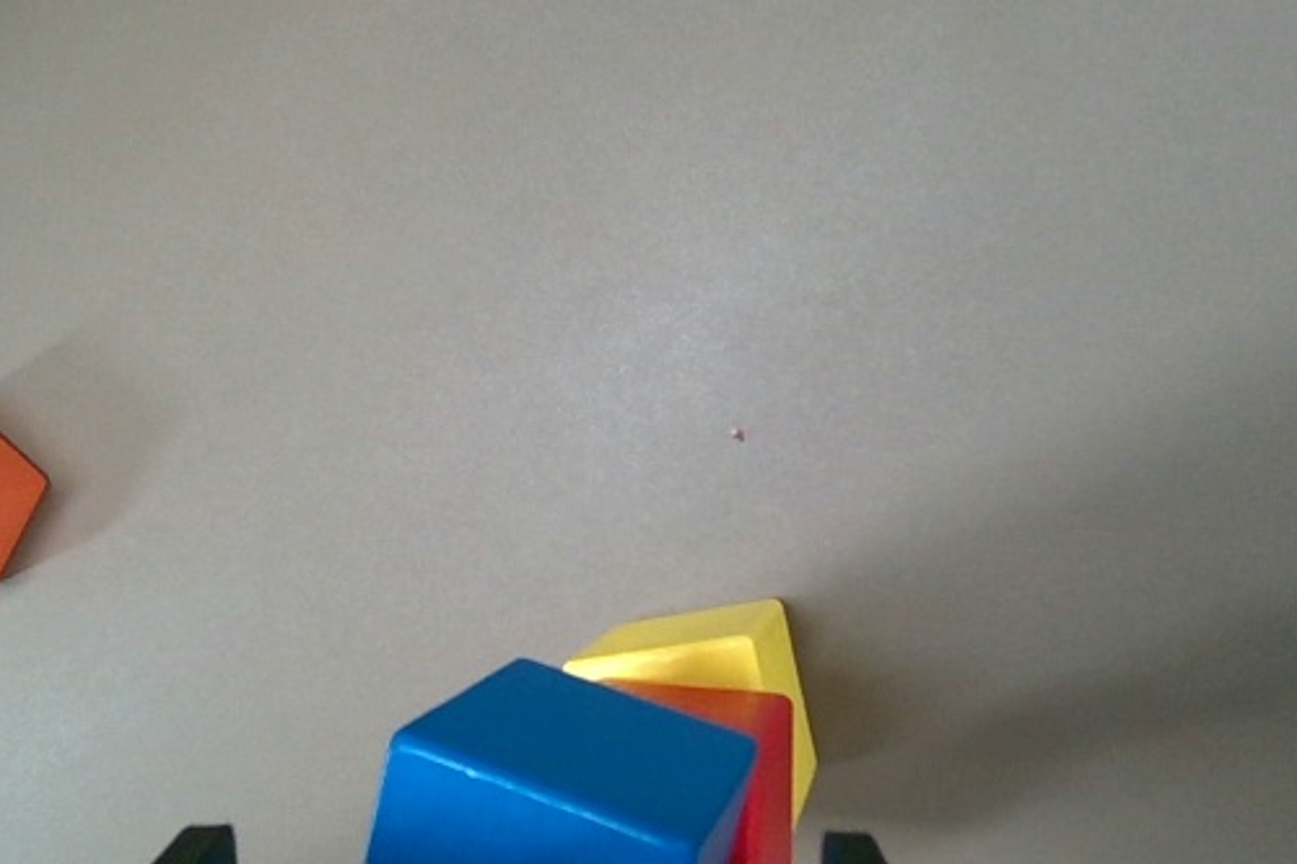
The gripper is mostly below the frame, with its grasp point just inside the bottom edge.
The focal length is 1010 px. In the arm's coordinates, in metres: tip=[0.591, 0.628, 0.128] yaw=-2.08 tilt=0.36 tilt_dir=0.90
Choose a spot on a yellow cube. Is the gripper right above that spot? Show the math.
Yellow cube: pixel (722, 647)
Spot straight below the gripper: (539, 859)
Error right in the picture: about 0.012 m
Error up in the picture: about 0.019 m
Picture right, in the arm's axes = (cos(yaw), sin(yaw)) = (cos(-2.08), sin(-2.08)) = (-0.487, -0.873)
Picture up, in the arm's axes = (-sin(yaw), cos(yaw)) = (0.873, -0.487)
Move = error right * picture right + error up * picture up = 0.012 * (-0.487, -0.873) + 0.019 * (0.873, -0.487) = (0.011, -0.020) m
Goal = tip + move = (0.591, 0.628) + (0.011, -0.020) = (0.602, 0.608) m
Distance to move = sqrt(0.011^2 + (-0.020)^2) = 0.023 m
Lined up (within 0.02 m)? 0.023 >= 0.02, so no
